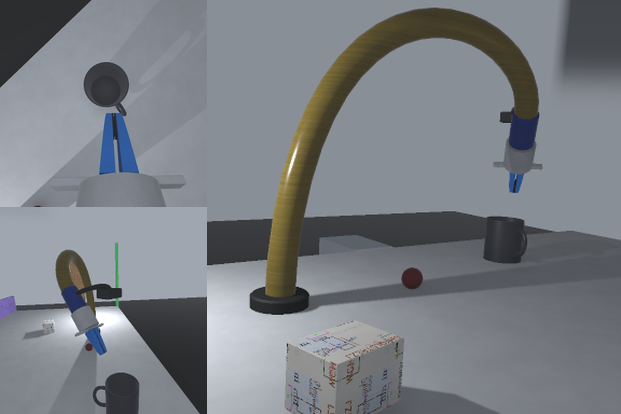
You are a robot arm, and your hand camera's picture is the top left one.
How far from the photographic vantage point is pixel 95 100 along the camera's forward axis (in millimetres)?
323

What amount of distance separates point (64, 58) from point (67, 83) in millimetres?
70

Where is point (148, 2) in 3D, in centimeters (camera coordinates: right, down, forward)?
(13.5, -30.2, 32.9)

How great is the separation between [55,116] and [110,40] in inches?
10.67

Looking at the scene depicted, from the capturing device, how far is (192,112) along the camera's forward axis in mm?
324

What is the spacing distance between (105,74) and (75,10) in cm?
99.4

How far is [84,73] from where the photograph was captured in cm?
32.8

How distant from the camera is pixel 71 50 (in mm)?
329

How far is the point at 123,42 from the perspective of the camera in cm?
32.8

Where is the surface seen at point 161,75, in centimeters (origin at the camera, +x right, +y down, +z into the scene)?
(17.5, -8.3, 32.6)

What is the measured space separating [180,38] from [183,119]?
0.805 ft

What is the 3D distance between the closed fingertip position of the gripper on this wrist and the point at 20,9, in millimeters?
1336

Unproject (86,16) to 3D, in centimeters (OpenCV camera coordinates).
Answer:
(-4.8, -25.4, 33.0)

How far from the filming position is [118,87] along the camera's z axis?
0.32 meters

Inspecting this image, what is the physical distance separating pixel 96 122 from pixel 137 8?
0.36 m

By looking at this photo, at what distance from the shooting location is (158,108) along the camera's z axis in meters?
0.33

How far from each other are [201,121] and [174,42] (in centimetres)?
25.1

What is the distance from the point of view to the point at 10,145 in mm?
328

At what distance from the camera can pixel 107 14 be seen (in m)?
0.33
